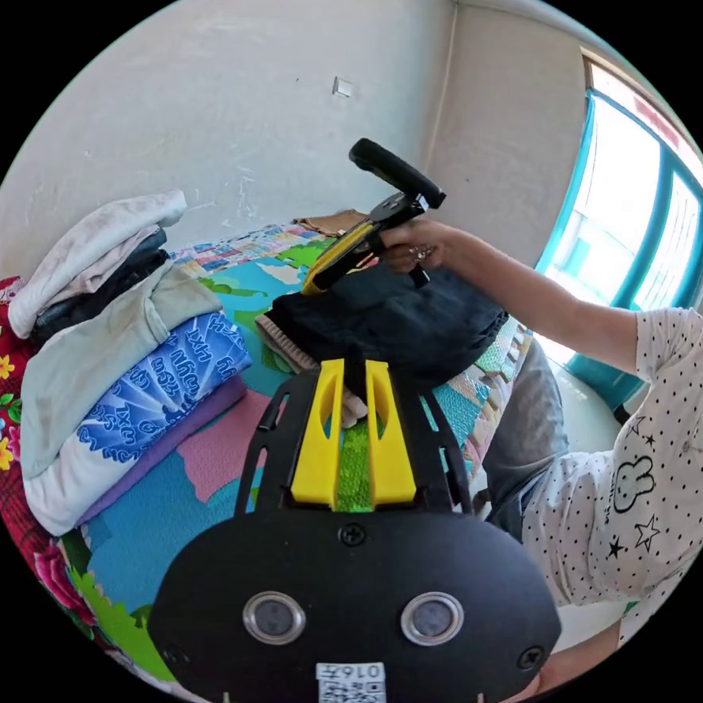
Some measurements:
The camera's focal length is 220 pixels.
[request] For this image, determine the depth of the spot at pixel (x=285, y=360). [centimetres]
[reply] 38.0 centimetres
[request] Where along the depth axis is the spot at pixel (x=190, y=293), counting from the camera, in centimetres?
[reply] 26.0 centimetres
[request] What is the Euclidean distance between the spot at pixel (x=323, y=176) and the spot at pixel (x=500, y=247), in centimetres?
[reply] 167.3 centimetres
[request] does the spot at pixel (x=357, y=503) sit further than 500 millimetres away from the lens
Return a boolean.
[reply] false
